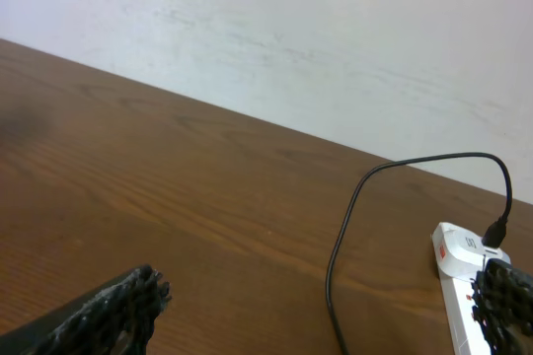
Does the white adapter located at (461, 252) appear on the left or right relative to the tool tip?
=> right
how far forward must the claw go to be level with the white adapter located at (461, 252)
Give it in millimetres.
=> 193
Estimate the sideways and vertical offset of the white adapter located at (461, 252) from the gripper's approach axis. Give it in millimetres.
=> right by 150 / down by 136
